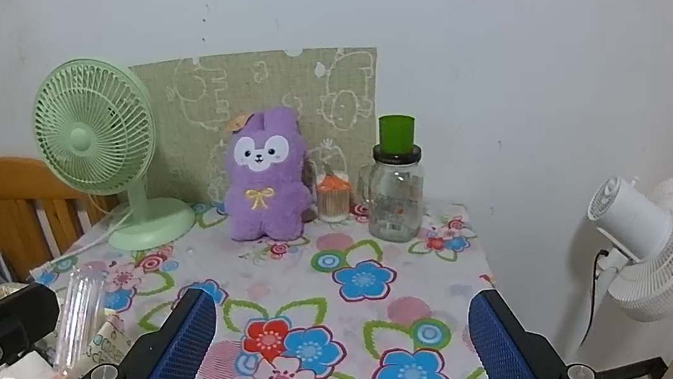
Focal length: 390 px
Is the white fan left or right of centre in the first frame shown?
right

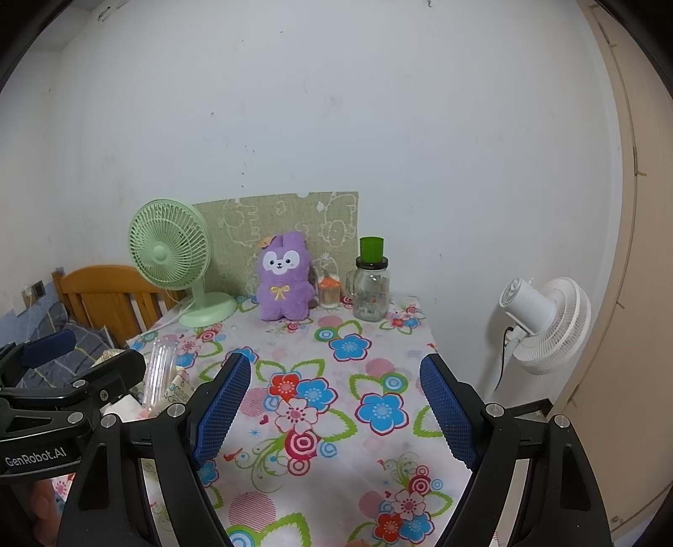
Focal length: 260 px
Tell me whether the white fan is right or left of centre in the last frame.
right

